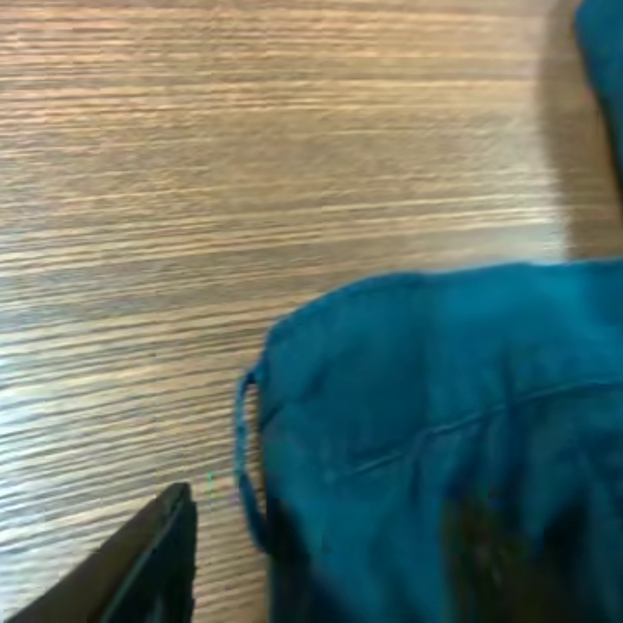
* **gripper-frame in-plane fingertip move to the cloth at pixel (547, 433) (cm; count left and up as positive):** [-6.3, -2.5]
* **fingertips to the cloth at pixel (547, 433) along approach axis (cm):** 5.3
